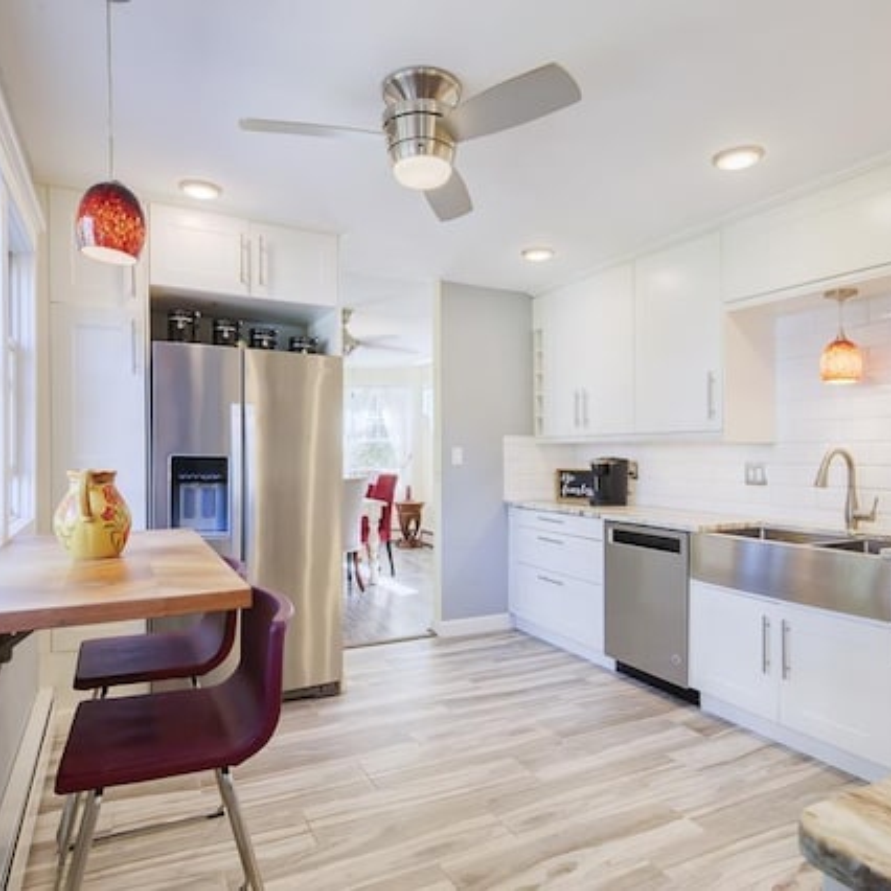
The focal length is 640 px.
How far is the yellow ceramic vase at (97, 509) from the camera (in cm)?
155.5
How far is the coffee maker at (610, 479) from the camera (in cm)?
393.0
